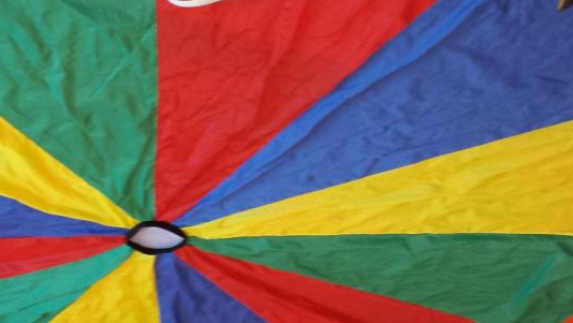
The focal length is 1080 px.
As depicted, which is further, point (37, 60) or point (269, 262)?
point (269, 262)

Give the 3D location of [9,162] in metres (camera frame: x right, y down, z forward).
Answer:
(-0.58, 0.00, 2.21)

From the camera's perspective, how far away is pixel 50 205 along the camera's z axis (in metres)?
2.34

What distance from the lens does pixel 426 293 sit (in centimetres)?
278

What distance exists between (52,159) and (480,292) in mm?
1166

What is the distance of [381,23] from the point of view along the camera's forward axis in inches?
78.9

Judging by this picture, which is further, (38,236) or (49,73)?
(38,236)

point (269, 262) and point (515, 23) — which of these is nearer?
point (515, 23)

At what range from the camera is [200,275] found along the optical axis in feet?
8.86

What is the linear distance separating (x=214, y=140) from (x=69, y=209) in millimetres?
386

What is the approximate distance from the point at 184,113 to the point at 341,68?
333 mm

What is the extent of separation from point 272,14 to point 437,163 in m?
0.58

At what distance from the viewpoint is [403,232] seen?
8.37ft

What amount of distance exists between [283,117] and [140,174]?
0.35 metres

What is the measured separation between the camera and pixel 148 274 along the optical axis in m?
2.67

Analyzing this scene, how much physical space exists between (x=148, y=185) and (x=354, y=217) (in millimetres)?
477

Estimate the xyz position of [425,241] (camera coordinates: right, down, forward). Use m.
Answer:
(0.32, 0.19, 2.58)

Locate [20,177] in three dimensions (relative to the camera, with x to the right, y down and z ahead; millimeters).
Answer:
(-561, 34, 2249)

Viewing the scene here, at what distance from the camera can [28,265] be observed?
2.54m

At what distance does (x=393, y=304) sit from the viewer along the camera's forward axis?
9.26ft

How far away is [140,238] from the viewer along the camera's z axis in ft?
8.39
